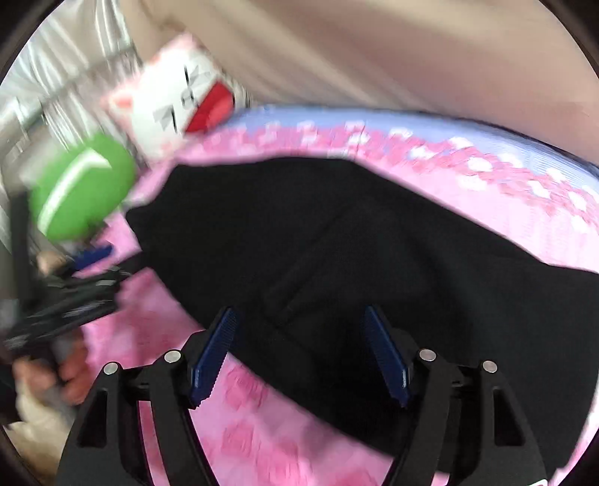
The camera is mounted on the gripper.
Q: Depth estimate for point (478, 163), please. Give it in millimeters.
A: Approximately 241 mm.
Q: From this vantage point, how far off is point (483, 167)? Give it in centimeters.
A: About 23.3 cm.
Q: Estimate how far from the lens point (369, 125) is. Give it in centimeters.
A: I'd say 37.3 cm.
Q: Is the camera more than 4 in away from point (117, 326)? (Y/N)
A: Y
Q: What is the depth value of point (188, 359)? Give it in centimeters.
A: Around 6.9 cm.
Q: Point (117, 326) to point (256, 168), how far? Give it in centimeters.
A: About 27.6 cm, straight-line.
